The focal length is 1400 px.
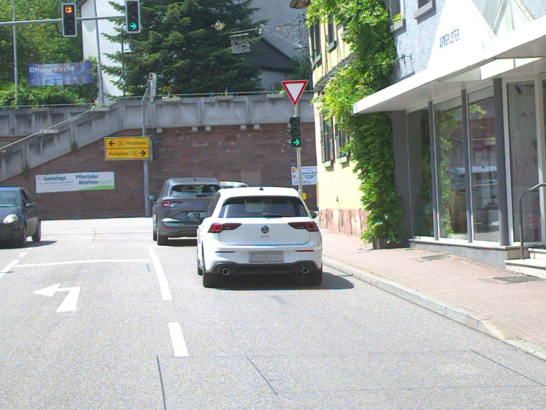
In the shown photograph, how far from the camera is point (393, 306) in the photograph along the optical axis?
56.4 ft

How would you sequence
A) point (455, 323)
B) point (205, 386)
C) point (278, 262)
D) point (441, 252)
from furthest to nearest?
point (441, 252) > point (278, 262) > point (455, 323) > point (205, 386)

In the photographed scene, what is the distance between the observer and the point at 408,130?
26446 millimetres

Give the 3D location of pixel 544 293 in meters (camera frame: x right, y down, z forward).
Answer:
(3.23, 1.04, 16.57)

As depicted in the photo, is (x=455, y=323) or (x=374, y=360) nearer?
(x=374, y=360)

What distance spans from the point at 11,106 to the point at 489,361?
60535mm

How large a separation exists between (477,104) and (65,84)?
50816 millimetres

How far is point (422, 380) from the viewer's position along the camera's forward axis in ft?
36.1

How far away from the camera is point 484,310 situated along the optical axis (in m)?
15.2

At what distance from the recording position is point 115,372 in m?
11.5

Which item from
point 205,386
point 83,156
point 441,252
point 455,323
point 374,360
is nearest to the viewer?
point 205,386

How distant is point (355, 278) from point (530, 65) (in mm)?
5084

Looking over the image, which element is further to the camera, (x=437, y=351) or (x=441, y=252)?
(x=441, y=252)

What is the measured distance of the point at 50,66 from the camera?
70.0m

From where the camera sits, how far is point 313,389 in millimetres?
10407

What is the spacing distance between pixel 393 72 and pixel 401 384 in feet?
53.0

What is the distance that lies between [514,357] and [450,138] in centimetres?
1222

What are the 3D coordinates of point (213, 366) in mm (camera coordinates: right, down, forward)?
(-496, 1344, 11772)

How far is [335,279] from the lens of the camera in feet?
66.2

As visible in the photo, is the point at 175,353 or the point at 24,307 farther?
the point at 24,307

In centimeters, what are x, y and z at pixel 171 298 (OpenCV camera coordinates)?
(-134, 123, 1858)

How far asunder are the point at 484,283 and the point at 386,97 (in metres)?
6.71

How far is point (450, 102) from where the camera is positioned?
2385 centimetres
